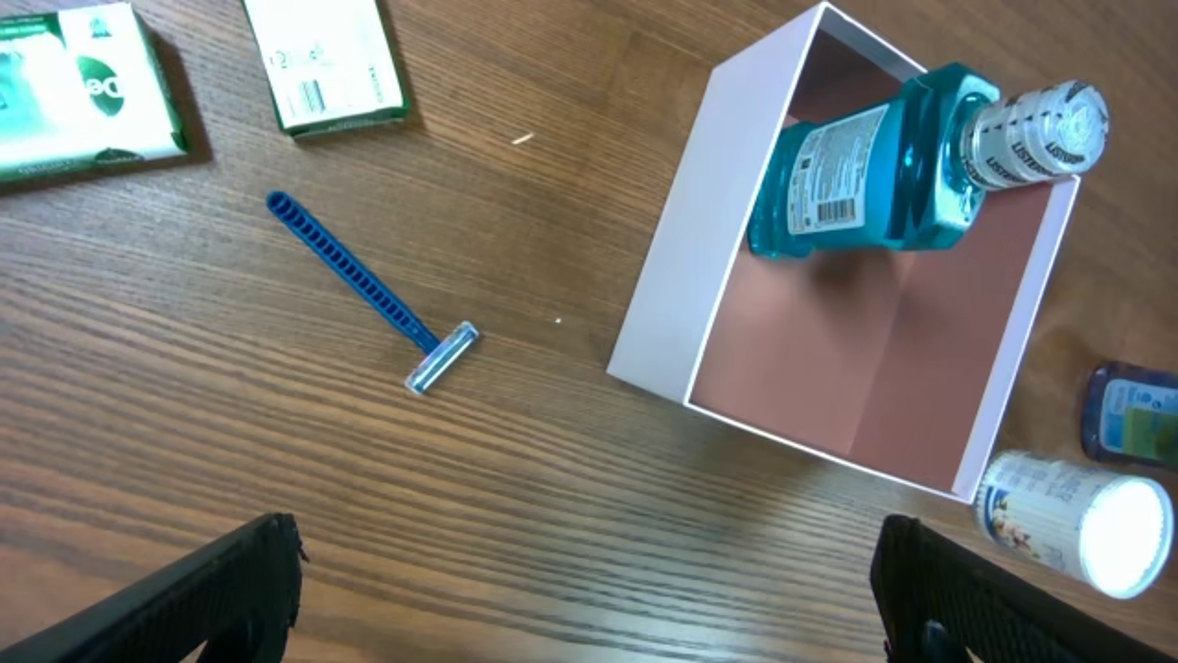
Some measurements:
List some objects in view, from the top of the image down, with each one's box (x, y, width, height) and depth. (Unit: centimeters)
1. green and white box: [243, 0, 166, 136]; 26.0 cm
2. white open box: [609, 4, 470, 499]; 38.9 cm
3. green and white box: [0, 4, 188, 176]; 23.2 cm
4. teal mouthwash bottle: [747, 64, 361, 194]; 24.9 cm
5. blue razor: [267, 192, 212, 202]; 29.9 cm
6. teal mouthwash bottle: [1080, 361, 98, 109]; 45.3 cm

